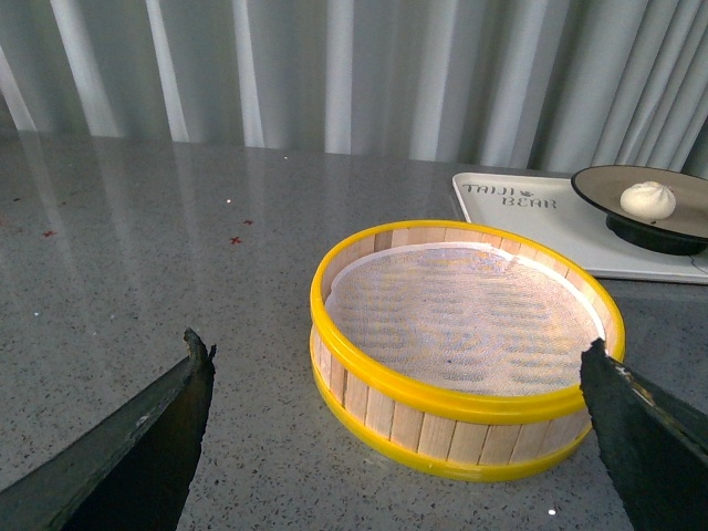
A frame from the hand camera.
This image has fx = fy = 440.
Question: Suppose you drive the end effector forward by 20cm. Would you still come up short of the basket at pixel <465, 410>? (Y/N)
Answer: N

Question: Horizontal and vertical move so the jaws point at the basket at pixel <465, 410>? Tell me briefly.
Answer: Shift 5.0cm to the right and 10.9cm down.

